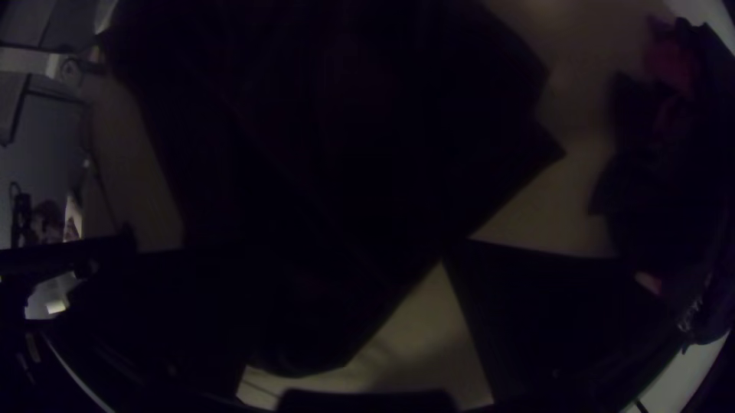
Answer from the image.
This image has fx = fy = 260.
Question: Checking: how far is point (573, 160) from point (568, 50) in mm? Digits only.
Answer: 89

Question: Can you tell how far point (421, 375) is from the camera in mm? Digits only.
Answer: 165

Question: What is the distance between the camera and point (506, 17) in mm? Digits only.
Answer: 156

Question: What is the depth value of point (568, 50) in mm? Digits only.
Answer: 145

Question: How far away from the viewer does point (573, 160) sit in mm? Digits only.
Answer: 146

